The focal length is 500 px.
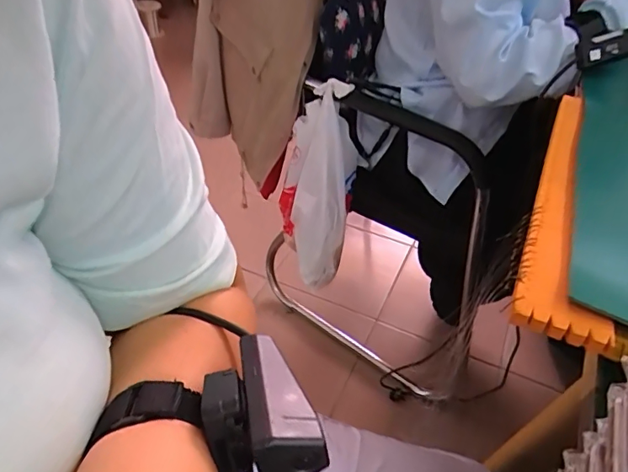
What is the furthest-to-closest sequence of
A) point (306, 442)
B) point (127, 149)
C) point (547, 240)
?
point (547, 240), point (127, 149), point (306, 442)

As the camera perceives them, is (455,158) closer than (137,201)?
No

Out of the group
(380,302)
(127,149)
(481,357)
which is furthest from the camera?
(380,302)

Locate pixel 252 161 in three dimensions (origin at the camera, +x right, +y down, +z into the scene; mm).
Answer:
(-133, -161, 1081)

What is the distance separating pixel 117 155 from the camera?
0.215m

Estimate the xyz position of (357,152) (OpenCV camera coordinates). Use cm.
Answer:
(8.7, -16.8, 100.7)

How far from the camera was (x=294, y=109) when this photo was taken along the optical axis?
0.968 meters

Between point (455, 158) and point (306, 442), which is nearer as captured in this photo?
point (306, 442)

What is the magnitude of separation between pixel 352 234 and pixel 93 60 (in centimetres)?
160.4

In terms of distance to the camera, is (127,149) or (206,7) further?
(206,7)

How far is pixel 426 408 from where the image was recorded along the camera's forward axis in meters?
1.130

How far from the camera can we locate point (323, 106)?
0.946 meters

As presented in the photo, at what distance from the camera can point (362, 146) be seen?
1049 mm

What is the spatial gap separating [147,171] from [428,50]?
763 millimetres

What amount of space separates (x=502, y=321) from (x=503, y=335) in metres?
0.045

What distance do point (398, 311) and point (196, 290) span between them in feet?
3.758

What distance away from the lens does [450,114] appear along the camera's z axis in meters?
0.914

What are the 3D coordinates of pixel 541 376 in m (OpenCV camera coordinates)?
(0.571, 0.352, 1.258)

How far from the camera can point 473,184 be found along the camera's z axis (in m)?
0.854

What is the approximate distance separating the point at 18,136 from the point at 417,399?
1.113 meters

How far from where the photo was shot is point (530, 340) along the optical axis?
122.2 centimetres

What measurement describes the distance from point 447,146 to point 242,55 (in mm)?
418

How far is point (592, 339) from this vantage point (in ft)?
1.008
